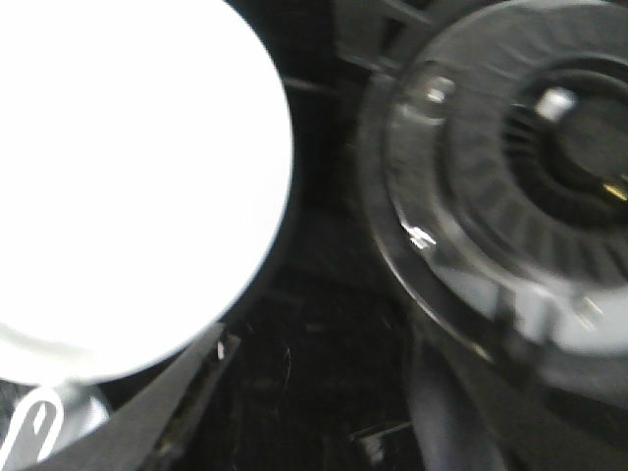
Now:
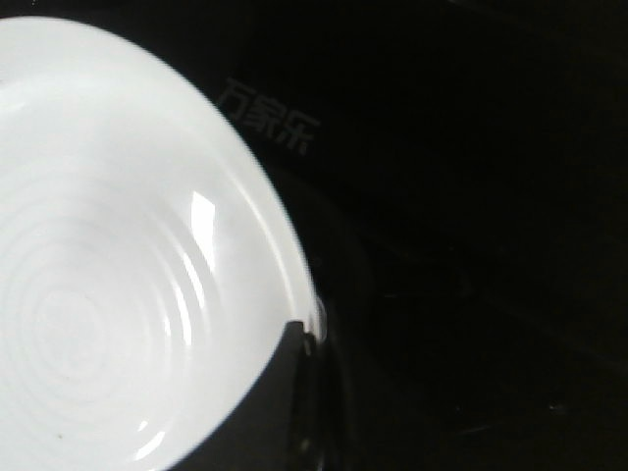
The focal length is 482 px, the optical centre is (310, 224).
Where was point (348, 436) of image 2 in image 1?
on the gripper
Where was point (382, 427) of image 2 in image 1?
on the gripper
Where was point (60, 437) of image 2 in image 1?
out of view
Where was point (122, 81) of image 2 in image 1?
out of view
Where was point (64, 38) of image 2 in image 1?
out of view
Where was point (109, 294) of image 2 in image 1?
out of view
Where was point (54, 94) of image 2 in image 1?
out of view
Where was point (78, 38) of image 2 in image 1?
out of view
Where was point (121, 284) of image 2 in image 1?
out of view
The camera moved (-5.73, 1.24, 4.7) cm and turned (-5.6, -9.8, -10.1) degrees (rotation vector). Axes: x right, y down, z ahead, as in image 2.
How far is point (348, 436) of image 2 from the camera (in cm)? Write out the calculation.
Same point in image 1: it moves with the camera, so can't triangulate
Depth ~ 6.5 cm
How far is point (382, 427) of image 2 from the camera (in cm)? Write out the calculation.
Same point in image 1: it moves with the camera, so can't triangulate
Depth ~ 6.5 cm
